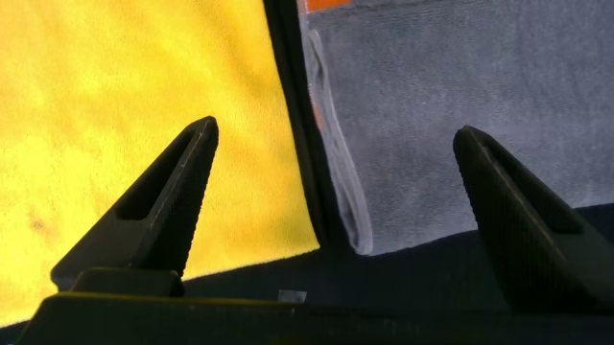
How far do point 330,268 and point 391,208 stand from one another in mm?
61

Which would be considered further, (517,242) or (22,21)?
(22,21)

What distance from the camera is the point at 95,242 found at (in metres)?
0.07

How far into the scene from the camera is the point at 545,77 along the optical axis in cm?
21.5

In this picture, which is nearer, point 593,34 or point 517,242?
point 517,242

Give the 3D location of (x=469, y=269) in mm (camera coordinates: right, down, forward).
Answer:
(124, 73, 227)

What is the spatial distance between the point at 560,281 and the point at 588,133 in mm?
213

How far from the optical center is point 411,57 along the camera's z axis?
203 millimetres

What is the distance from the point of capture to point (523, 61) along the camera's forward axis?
21.3 cm

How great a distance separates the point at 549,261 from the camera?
75mm

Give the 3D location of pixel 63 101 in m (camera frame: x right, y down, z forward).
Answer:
(-0.153, -0.045, 0.198)

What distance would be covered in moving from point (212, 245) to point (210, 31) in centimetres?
14.3

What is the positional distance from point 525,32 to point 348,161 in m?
0.15

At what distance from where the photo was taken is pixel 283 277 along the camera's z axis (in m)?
0.21

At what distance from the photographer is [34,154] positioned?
197 millimetres

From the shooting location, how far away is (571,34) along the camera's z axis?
0.707ft

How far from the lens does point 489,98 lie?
0.691 feet

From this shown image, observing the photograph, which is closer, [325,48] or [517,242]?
[517,242]

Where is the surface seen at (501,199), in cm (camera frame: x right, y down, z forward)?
(6.1, 0.9, 9.3)

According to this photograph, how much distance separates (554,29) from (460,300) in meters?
0.20

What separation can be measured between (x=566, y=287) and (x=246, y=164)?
0.17 metres
